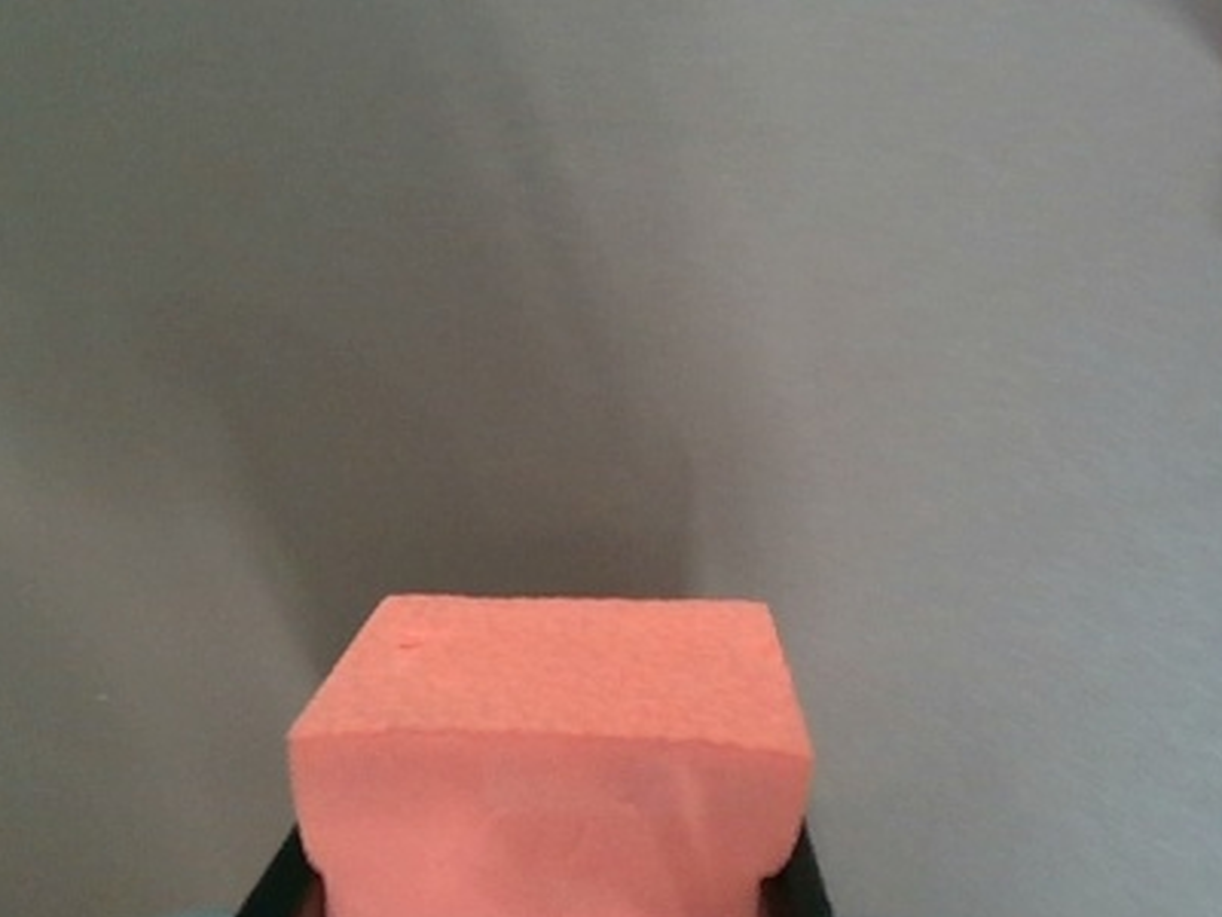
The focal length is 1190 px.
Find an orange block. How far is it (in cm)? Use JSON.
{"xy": [554, 790], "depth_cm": 12.8}
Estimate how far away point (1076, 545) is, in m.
0.204
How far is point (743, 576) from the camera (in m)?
0.214
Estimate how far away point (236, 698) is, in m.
0.235
